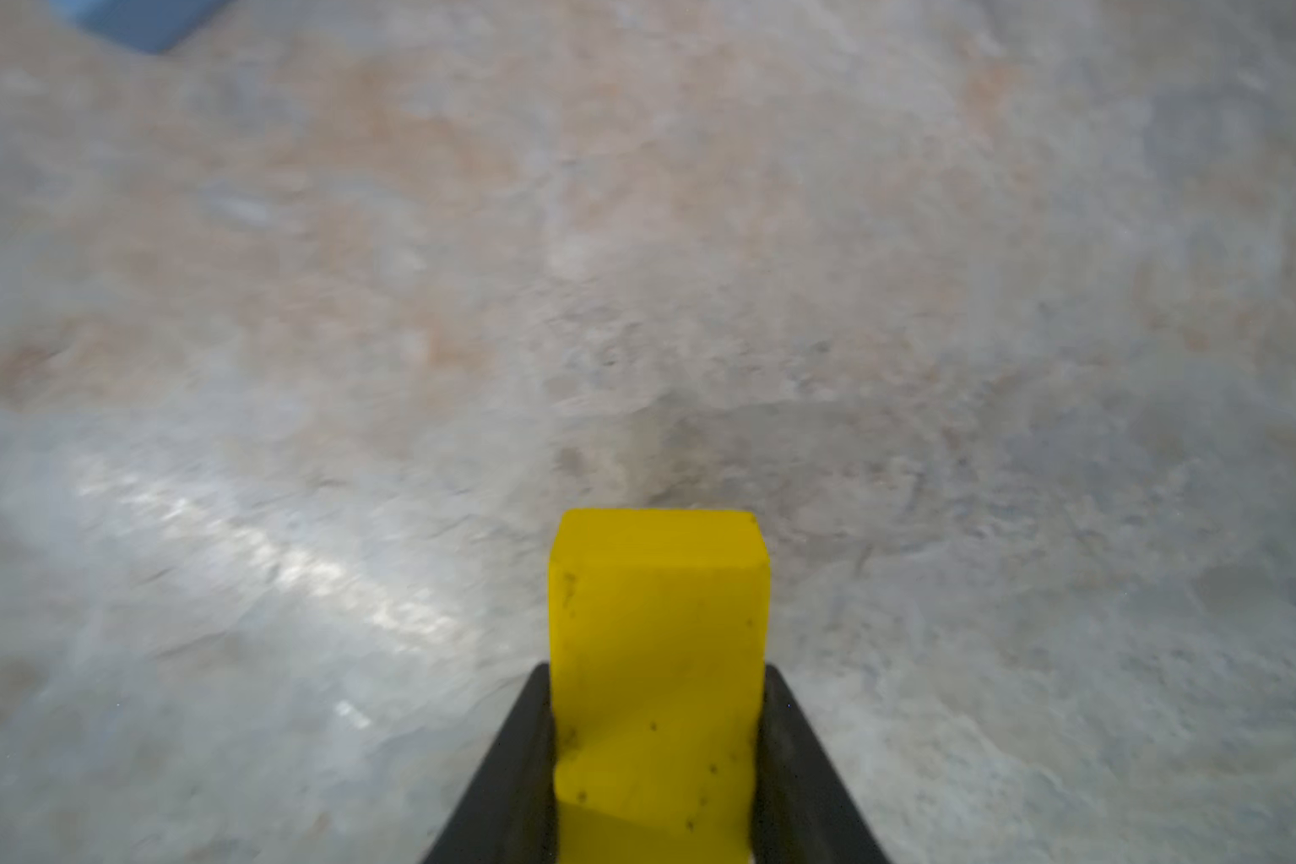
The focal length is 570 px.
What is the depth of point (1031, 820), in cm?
12.4
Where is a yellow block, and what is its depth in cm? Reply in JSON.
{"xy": [660, 578], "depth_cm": 7.6}
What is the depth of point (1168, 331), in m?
0.106
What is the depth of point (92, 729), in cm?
11.6
